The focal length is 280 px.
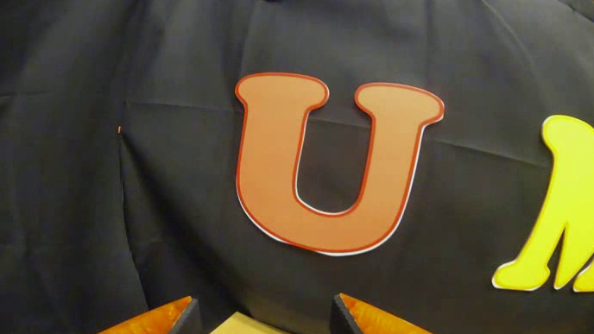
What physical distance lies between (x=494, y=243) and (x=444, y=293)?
11.9cm

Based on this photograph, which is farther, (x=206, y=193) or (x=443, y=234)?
(x=206, y=193)

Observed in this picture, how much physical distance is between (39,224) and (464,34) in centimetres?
83.2

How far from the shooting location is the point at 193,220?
1.600 feet

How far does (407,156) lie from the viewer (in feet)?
1.16

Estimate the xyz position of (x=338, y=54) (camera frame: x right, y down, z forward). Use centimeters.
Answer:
(6.3, -18.7, 37.2)

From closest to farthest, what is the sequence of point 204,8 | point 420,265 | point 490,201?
point 490,201
point 420,265
point 204,8

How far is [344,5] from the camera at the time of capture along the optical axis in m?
0.35

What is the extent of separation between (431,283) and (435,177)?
0.615 feet

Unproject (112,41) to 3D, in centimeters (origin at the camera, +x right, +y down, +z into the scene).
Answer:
(-37.0, -30.8, 42.4)

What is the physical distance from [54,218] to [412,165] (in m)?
0.66

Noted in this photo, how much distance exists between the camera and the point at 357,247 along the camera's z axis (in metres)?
0.40

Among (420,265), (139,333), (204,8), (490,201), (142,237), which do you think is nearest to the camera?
(139,333)

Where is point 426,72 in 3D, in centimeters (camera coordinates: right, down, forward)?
(17.8, -14.9, 33.1)

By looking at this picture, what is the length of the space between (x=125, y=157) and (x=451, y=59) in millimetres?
613

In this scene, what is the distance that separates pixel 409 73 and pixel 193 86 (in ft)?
1.15

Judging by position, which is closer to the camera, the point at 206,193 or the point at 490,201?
the point at 490,201

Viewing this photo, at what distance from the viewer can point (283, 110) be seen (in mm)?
411

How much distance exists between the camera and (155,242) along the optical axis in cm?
53.5

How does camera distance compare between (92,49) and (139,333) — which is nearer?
(139,333)

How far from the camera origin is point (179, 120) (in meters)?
0.46

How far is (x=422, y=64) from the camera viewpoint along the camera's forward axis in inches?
13.04

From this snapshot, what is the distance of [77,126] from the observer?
1.345 feet
